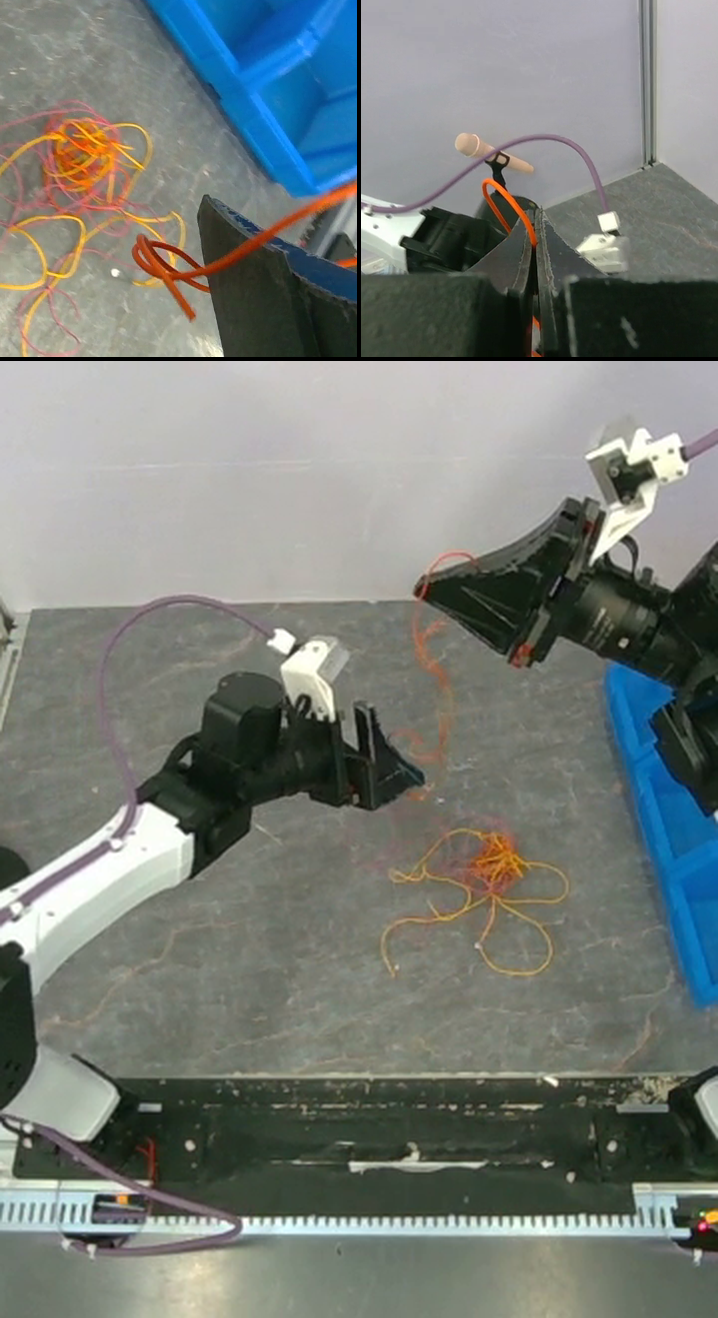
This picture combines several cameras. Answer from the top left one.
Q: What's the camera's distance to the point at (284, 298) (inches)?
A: 3.5in
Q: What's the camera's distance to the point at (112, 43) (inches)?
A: 16.7in
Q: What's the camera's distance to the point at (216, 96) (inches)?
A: 20.3in
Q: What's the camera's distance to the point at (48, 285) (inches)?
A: 13.2in
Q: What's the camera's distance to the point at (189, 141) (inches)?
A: 18.6in
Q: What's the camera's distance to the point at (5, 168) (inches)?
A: 12.8in
